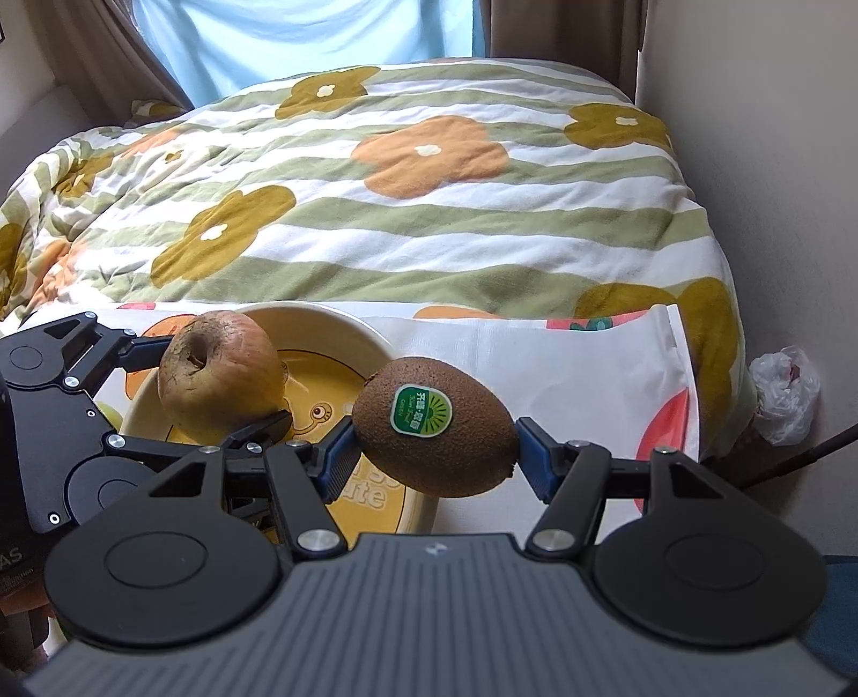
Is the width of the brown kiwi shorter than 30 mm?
No.
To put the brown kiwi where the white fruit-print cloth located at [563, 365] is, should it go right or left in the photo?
Right.
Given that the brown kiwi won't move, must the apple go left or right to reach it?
Right.
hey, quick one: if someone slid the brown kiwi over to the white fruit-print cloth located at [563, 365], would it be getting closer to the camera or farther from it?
Farther.
